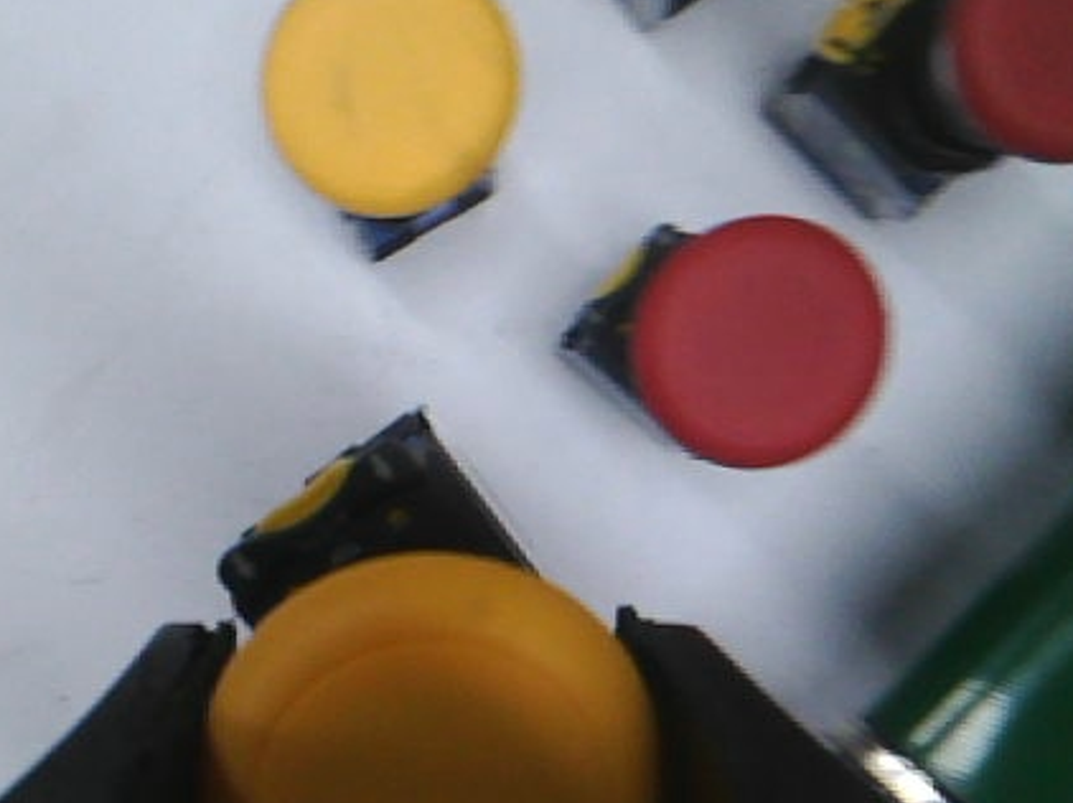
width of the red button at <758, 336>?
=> 3.8 cm.
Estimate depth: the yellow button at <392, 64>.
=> 18.5 cm.
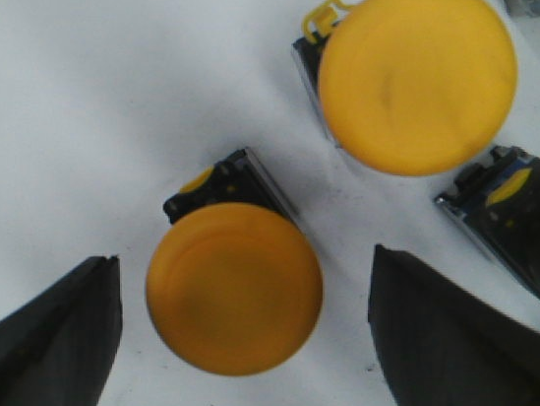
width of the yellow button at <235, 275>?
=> 3.8 cm.
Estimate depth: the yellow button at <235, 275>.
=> 10.2 cm.
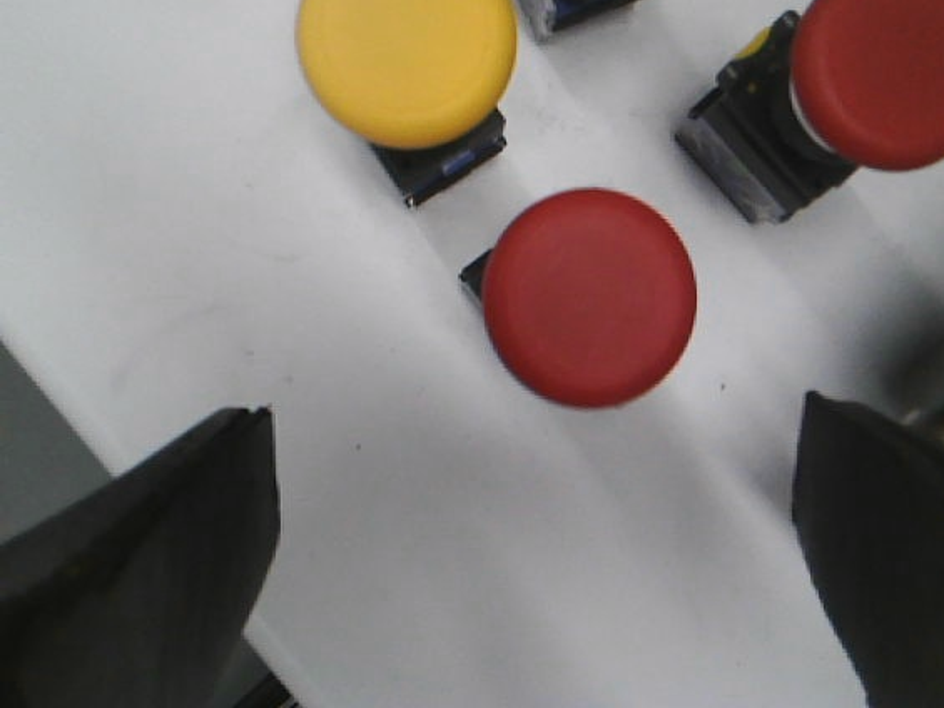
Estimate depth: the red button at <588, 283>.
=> 14.4 cm.
